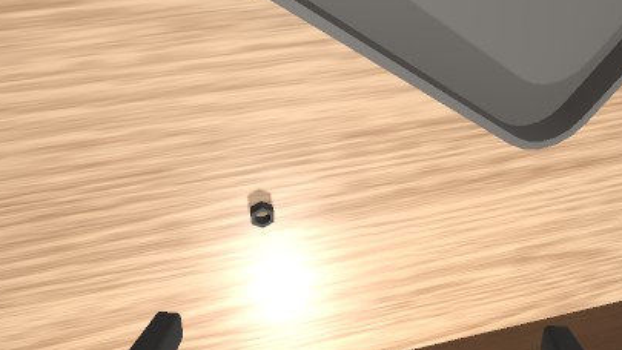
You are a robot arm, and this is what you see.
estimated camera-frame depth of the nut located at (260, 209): 37.6 centimeters.
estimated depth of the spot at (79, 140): 33.2 centimeters.
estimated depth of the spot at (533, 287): 50.0 centimeters.
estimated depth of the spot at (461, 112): 33.8 centimeters.
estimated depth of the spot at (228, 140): 35.0 centimeters.
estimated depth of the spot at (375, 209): 40.7 centimeters.
